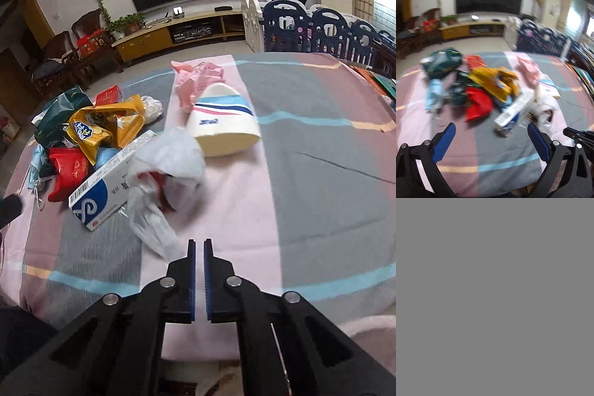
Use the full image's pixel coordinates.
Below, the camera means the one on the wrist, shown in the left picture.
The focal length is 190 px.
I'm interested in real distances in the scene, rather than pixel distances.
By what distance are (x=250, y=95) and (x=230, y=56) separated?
0.199m

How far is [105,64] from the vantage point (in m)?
1.877

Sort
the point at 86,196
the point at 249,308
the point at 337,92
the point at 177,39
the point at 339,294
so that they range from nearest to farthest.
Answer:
the point at 249,308
the point at 339,294
the point at 86,196
the point at 337,92
the point at 177,39

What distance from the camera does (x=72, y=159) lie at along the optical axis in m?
0.224

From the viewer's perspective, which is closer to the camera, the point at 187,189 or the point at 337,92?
the point at 187,189

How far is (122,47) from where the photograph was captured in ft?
4.793

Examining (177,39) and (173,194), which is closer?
(173,194)

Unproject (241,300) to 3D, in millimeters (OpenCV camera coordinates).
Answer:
(17, 42, 66)

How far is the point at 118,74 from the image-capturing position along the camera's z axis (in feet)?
5.605

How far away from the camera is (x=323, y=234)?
0.470 feet

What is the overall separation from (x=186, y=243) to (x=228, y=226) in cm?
4.2

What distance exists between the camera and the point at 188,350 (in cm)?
12.4

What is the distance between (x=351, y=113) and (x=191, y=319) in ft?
1.093

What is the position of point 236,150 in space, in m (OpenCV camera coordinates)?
(0.041, -0.051, 0.192)

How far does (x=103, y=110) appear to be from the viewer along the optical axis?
8.12 inches

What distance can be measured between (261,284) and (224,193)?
0.306ft

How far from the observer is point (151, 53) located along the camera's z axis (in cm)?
170.2
